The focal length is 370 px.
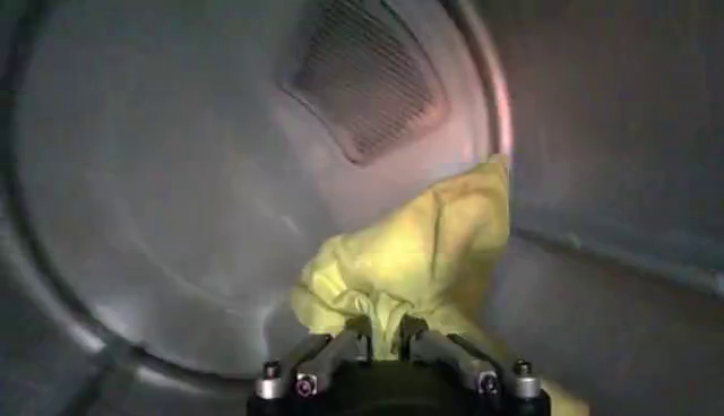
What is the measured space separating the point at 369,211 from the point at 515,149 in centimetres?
22.3

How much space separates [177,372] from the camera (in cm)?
49.6

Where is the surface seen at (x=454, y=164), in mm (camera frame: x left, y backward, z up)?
(-132, -544, 71)

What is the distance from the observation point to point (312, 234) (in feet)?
1.788

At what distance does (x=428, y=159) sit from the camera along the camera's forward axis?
54.0 centimetres

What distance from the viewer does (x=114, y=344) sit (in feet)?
1.551

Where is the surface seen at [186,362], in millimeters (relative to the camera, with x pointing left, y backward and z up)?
(241, -505, -203)

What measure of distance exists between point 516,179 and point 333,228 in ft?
0.886

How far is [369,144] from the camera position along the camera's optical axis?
528 millimetres

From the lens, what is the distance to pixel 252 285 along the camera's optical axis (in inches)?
21.47

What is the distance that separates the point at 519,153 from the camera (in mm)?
518

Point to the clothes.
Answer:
[423, 254]

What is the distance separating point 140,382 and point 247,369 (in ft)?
0.432

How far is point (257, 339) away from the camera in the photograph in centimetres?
54.4

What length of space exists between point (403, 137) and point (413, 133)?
1.5cm
